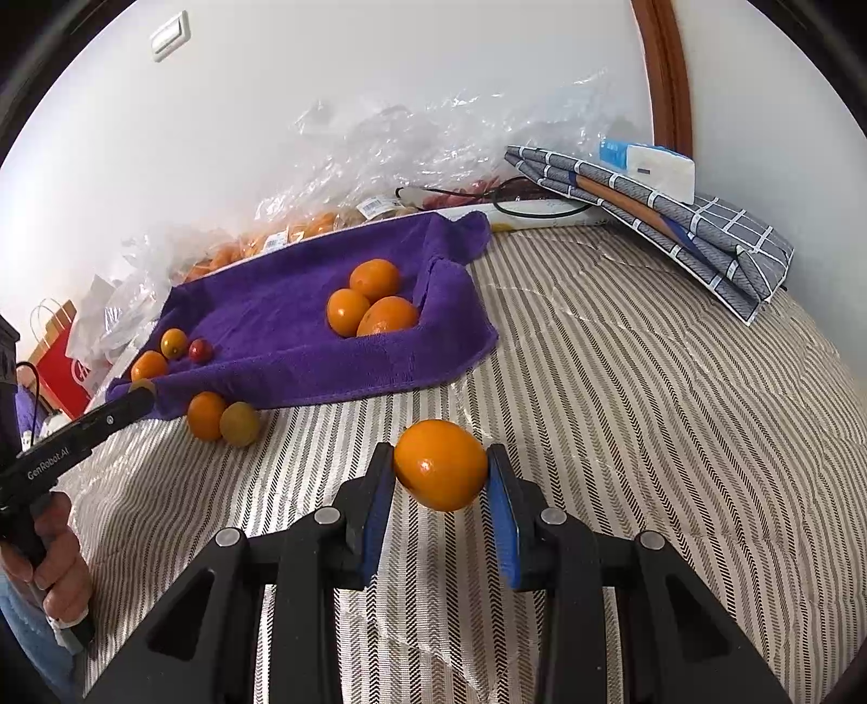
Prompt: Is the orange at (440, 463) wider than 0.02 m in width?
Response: yes

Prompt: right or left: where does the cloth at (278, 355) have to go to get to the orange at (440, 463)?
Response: right

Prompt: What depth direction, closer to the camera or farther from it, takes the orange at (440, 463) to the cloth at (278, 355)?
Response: farther

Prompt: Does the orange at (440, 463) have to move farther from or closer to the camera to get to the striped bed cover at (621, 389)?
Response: farther

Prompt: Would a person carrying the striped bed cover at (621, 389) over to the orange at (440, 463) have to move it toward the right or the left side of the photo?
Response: left

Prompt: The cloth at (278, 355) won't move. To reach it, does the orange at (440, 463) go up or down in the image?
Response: up

